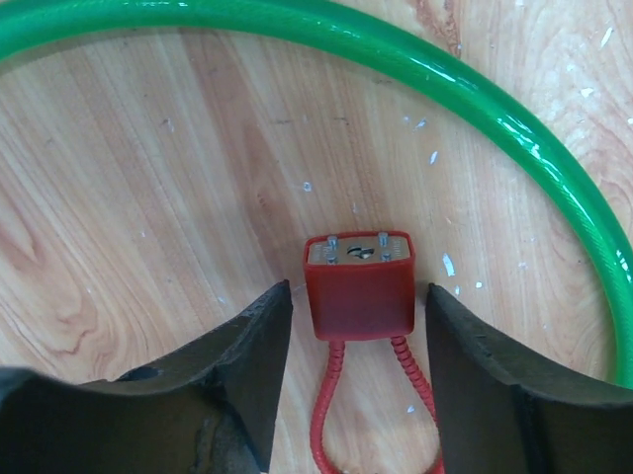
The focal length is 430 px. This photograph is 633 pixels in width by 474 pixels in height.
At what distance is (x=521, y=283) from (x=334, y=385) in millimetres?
78

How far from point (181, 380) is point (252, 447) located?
1.25 inches

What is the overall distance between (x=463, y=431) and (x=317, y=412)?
97mm

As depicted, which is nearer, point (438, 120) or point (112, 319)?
point (438, 120)

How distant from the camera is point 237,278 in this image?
15.7 centimetres

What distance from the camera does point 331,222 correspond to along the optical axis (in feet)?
0.464

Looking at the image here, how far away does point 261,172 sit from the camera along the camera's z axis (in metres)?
0.137

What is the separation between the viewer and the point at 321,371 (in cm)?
17.1

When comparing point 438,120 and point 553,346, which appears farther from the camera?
point 553,346

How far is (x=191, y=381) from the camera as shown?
6.9 centimetres

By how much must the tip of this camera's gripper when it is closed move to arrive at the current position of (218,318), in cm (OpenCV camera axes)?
(-5.2, 1.2, 1.8)

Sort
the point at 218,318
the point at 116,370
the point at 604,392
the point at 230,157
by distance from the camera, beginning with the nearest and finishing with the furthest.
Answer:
the point at 604,392
the point at 230,157
the point at 218,318
the point at 116,370

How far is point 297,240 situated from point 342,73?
0.056 m

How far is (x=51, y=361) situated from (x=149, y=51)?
13.9 cm

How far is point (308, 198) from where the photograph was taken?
0.455ft

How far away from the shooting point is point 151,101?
5.22 inches

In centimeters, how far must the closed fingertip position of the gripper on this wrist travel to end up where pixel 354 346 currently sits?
2.8

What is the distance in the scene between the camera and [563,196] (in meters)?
0.117

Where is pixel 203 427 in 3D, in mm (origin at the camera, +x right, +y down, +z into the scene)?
(-16, 27, 63)

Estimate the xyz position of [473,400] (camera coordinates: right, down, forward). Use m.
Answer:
(0.031, 0.032, 0.080)

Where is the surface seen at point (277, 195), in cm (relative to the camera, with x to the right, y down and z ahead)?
(-1.2, -1.4, 14.0)

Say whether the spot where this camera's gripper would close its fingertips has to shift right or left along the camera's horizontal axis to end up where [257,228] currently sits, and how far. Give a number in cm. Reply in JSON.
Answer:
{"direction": "left", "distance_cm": 3.4}

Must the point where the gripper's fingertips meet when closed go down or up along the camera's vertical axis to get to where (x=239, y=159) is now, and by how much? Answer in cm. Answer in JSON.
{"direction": "up", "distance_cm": 4.3}

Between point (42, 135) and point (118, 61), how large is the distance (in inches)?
1.47

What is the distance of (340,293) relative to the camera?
13.0 centimetres

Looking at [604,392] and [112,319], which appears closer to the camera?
[604,392]

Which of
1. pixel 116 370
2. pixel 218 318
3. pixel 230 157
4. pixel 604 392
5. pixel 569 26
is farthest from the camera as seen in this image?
pixel 116 370
